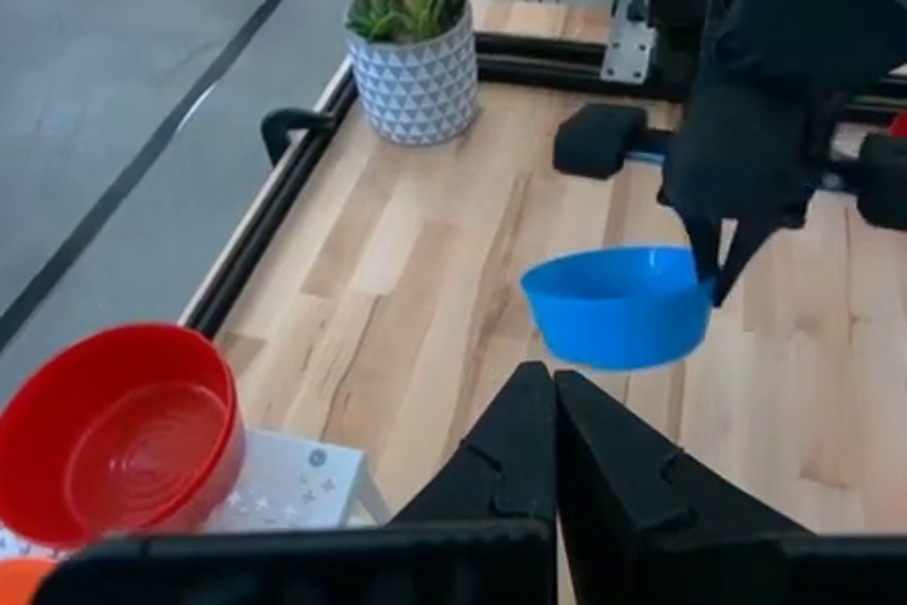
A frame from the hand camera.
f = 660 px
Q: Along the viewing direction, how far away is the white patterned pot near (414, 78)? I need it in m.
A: 0.66 meters or so.
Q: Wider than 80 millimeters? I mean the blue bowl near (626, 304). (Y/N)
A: Y.
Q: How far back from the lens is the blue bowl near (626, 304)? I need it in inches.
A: Close to 14 inches.
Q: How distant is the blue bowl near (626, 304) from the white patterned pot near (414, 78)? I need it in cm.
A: Straight line: 40 centimeters.
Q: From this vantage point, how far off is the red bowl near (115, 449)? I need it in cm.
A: It's roughly 37 centimeters from the lens.
